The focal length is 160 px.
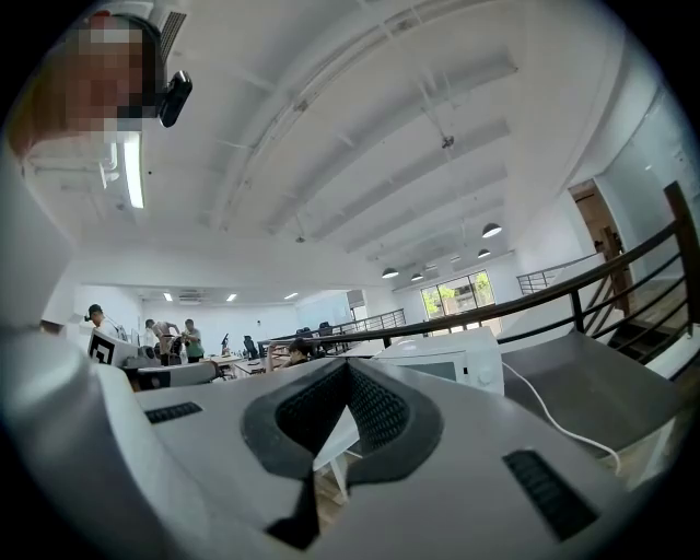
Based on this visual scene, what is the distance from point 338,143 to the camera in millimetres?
2215

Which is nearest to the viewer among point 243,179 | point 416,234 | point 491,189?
point 243,179

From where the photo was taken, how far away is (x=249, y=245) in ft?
12.23

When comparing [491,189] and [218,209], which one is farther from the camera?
[491,189]

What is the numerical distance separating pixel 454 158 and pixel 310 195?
302.4 centimetres

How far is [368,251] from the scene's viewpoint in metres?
6.18

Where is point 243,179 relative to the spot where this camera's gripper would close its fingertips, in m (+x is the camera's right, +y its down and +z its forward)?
(-1.647, -1.592, 1.986)

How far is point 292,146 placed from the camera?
206.4 centimetres

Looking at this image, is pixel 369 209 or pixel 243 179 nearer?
pixel 243 179

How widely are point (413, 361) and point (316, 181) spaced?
10.816 ft

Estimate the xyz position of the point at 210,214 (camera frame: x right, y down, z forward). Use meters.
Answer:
(-2.934, -1.346, 2.758)

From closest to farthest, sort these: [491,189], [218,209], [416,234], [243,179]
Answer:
[243,179] < [218,209] < [491,189] < [416,234]

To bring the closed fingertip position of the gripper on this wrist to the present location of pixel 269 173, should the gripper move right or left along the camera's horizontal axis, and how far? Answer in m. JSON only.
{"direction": "left", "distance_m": 1.384}

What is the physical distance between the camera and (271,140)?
1.70 m

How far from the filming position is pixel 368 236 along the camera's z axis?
542.2 centimetres

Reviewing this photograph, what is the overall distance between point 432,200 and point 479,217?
2.04 meters

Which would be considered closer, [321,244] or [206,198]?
[206,198]

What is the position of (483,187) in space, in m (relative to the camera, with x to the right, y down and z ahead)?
(3.489, -2.365, 3.266)

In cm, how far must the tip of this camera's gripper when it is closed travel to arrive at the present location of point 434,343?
62.9

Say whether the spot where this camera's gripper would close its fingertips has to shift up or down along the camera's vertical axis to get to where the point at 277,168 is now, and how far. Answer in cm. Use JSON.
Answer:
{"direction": "up", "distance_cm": 193.1}

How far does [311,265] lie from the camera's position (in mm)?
4806

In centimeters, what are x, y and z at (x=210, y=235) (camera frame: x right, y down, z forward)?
(-320.2, -98.9, 309.0)

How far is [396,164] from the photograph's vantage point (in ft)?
9.47

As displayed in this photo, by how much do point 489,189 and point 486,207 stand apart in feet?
2.87

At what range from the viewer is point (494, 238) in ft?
16.32

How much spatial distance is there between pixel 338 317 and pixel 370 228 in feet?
10.39

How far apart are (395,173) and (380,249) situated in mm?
3334
